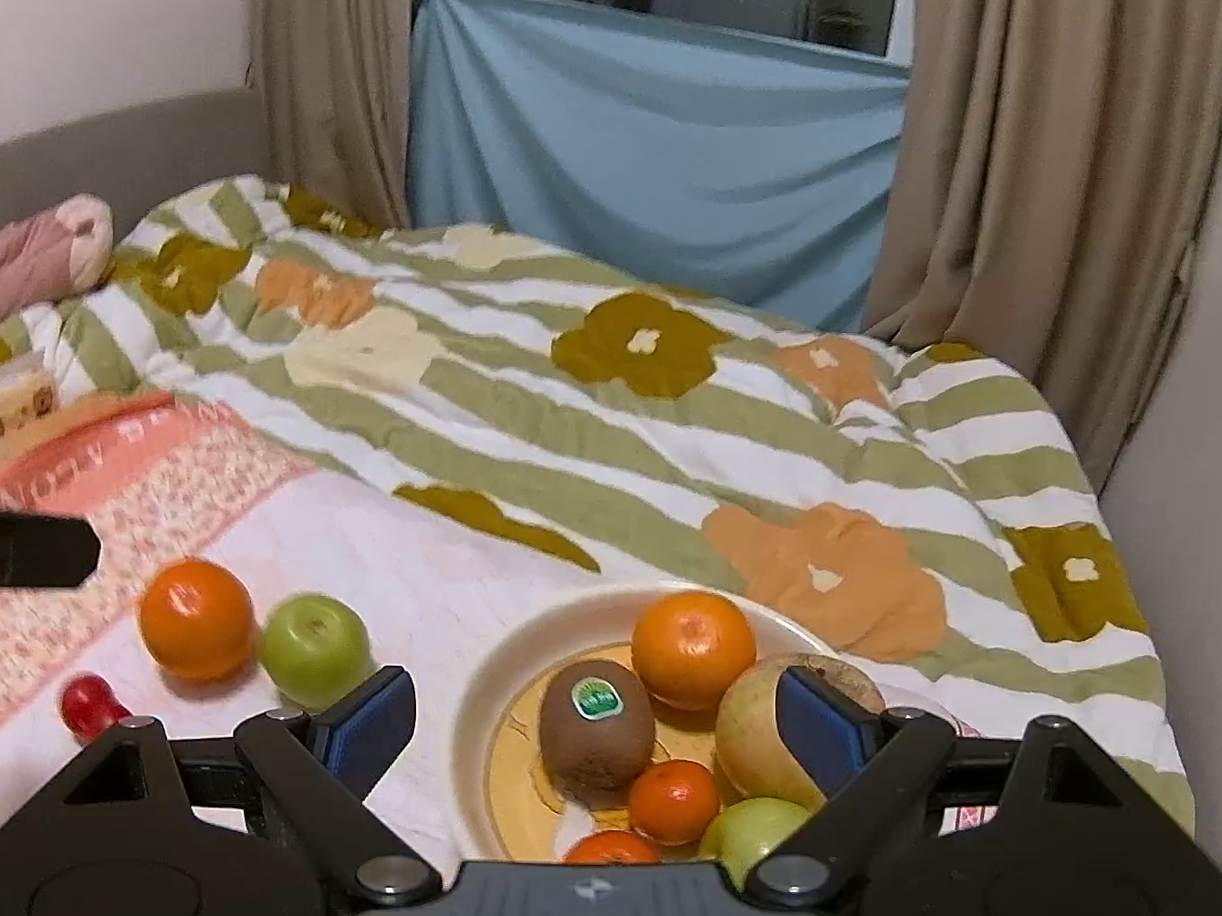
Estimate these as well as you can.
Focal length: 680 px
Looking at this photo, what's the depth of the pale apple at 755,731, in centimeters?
25.1
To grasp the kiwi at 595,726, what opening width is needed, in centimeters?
4.8
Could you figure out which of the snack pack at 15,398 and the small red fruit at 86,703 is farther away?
snack pack
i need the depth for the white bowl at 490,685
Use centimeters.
30.0
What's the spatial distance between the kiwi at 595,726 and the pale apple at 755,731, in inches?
2.5
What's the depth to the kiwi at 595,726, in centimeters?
26.4
